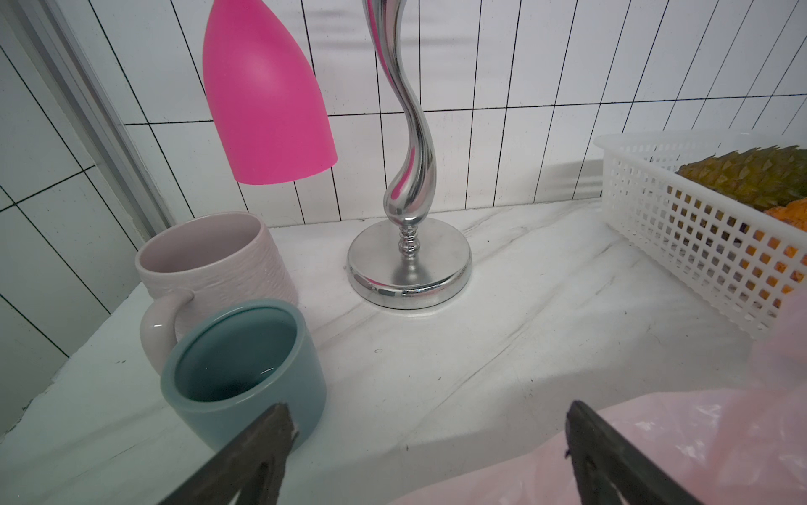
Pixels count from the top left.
In the wrist camera view, aligning the jaws with the pineapple at (732, 171) takes a move of 33.1 centimeters to the right and 2.7 centimeters up.
Counting only the direction the gripper points, the white perforated basket at (735, 253) is ahead of the jaw tips by 15.8 centimeters.
The approach depth from the fingertips to the pineapple at (732, 171) is about 23.9 centimeters.
Of the pale pink mug at (186, 258) and the grey-blue cup at (225, 372), the manipulator's fingertips sit nearer to the grey-blue cup.
